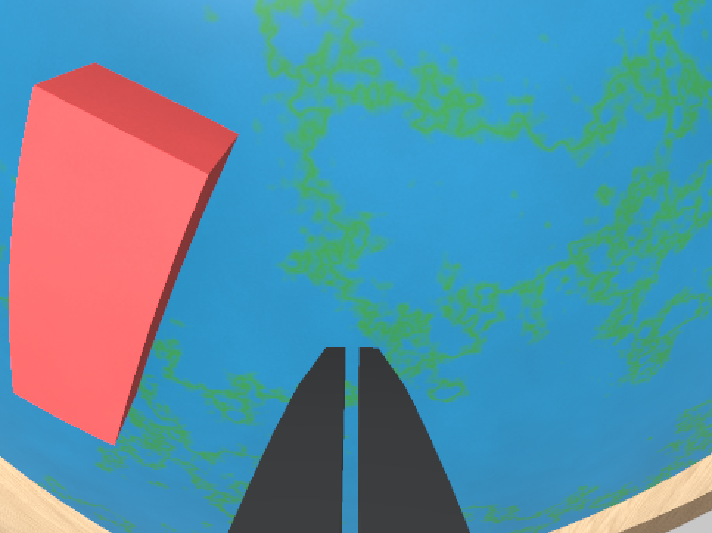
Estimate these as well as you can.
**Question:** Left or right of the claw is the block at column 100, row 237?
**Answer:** Left

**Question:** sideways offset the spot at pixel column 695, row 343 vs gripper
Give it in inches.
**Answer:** Right by 5.7 in

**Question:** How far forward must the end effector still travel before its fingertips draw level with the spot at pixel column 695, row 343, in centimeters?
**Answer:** About 1.1 cm

